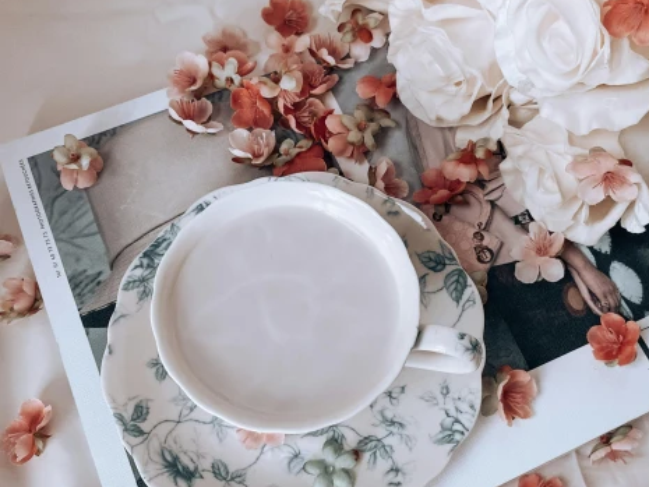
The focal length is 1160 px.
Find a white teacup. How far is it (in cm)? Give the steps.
Pixel: (293, 310)
Edge pixels: (154, 290), (478, 343)
Apparent size = √((478 - 154)² + (343 - 290)²) = 328 px
Physical size ≈ 12.4 cm
Depth = focal length · physical size / apparent size = 1160 · 12.4 / 328 = 43.9 cm
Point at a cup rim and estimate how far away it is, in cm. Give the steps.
Pixel: (246, 207)
Edge pixels: (162, 363), (399, 240)
Apparent size = √((399 - 162)² + (363 - 240)²) = 267 px
Physical size ≈ 10.1 cm
Depth = focal length · physical size / apparent size = 1160 · 10.1 / 267 = 43.9 cm
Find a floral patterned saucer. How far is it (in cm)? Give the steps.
Pixel: (309, 461)
Edge pixels: (124, 441), (479, 377)
Apparent size = √((479 - 124)² + (441 - 377)²) = 361 px
Physical size ≈ 14.0 cm
Depth = focal length · physical size / apparent size = 1160 · 14.0 / 361 = 45.0 cm
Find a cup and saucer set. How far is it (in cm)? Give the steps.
Pixel: (295, 357)
Edge pixels: (119, 427), (473, 288)
Apparent size = √((473 - 119)² + (427 - 288)²) = 380 px
Physical size ≈ 14.6 cm
Depth = focal length · physical size / apparent size = 1160 · 14.6 / 380 = 44.6 cm
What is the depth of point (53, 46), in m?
0.569
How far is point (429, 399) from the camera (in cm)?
46.4
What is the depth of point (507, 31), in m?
0.447
